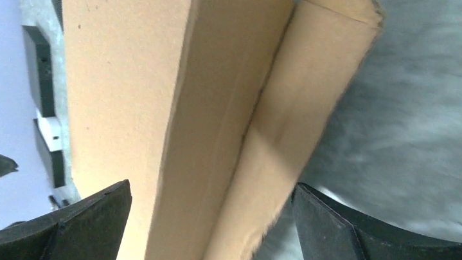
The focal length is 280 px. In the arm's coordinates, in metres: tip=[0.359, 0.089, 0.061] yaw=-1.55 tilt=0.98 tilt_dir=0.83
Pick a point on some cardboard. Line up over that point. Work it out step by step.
Cardboard: at (168, 59)
Going straight down, the gripper lands at: (252, 174)
Error right in the image ≈ -0.008 m
Error up in the image ≈ 0.065 m
Image right, in the arm's axes = (cos(yaw), sin(yaw)) = (cos(-1.55), sin(-1.55)) = (0.021, -1.000)
Image up, in the arm's axes = (-sin(yaw), cos(yaw)) = (1.000, 0.021)
Move = error right × image right + error up × image up = -0.008 × (0.021, -1.000) + 0.065 × (1.000, 0.021) = (0.065, 0.009) m
New position = tip + move = (0.359, 0.089) + (0.065, 0.009) = (0.424, 0.098) m
Length of the move = √(0.065² + 0.009²) = 0.066 m
Lined up already (within 0.02 m)? 0.066 ≥ 0.02, so no
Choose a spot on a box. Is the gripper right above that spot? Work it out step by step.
Box: at (174, 112)
Going straight down, the gripper lands at: (252, 174)
Error right in the image ≈ -0.008 m
Error up in the image ≈ 0.041 m
Image right, in the arm's axes = (cos(yaw), sin(yaw)) = (cos(-1.55), sin(-1.55)) = (0.021, -1.000)
Image up, in the arm's axes = (-sin(yaw), cos(yaw)) = (1.000, 0.021)
Move = error right × image right + error up × image up = -0.008 × (0.021, -1.000) + 0.041 × (1.000, 0.021) = (0.041, 0.009) m
New position = tip + move = (0.359, 0.089) + (0.041, 0.009) = (0.400, 0.098) m
Length of the move = √(0.041² + 0.009²) = 0.042 m
Lined up (within 0.02 m)? 0.042 ≥ 0.02, so no
